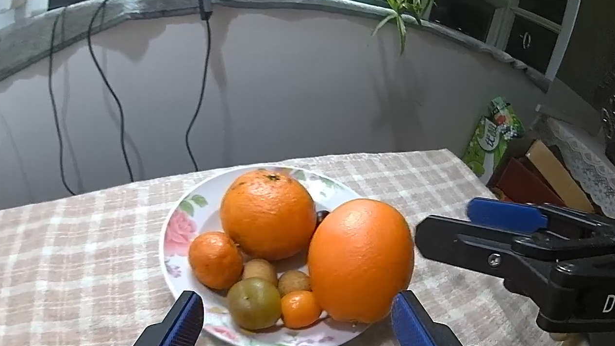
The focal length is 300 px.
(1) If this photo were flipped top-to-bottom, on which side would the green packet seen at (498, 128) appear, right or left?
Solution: Right.
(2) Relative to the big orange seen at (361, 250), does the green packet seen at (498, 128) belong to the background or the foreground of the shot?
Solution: The background.
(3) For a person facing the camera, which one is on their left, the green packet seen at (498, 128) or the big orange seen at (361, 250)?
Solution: The green packet.
